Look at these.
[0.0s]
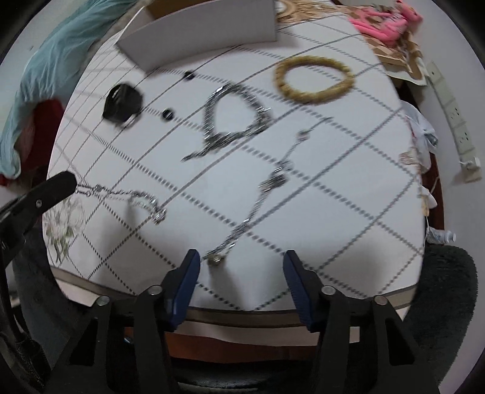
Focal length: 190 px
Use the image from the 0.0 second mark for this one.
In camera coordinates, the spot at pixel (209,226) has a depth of 5.7 in.
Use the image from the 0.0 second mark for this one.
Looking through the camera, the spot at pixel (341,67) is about 5.2 in away.
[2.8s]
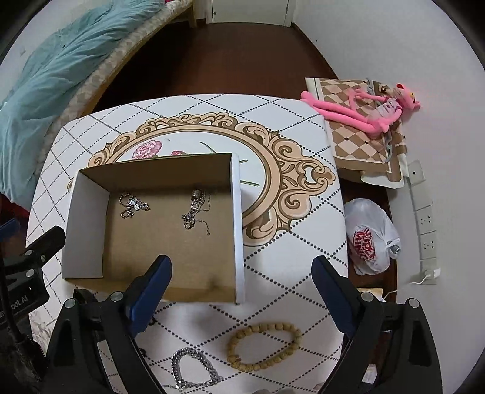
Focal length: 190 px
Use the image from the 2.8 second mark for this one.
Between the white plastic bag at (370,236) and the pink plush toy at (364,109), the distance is 20.0 in.
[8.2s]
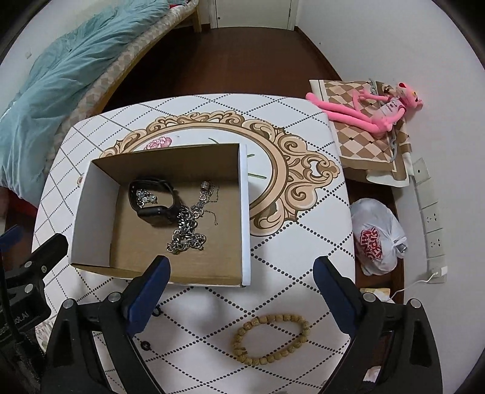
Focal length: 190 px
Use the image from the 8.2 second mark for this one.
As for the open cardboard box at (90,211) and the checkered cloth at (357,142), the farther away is the checkered cloth.
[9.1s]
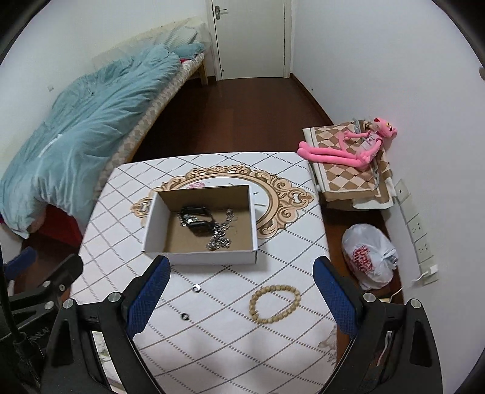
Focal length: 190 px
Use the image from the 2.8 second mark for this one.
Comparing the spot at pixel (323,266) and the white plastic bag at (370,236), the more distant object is the white plastic bag at (370,236).
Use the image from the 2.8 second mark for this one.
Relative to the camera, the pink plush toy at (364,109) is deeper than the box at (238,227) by 17.0 in.
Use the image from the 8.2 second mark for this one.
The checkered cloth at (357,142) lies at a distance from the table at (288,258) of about 21.7 in.
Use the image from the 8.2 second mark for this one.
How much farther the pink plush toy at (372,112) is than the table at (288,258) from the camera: 14.2 in.
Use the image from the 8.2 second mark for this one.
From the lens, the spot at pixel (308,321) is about 6.7 in away.
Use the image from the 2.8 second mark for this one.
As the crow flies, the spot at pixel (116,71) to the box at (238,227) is 29.9 in.
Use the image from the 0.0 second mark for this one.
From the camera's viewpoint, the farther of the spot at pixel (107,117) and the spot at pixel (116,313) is the spot at pixel (107,117).
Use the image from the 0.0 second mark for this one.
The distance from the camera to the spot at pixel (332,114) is 5.3 in.
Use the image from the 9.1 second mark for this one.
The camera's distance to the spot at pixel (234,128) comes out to 51.3 in.
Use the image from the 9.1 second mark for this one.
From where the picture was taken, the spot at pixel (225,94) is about 66.0 in away.
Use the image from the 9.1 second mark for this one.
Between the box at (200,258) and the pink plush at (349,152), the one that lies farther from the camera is the pink plush.
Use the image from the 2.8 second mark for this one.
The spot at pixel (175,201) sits 8.2 in from the camera.
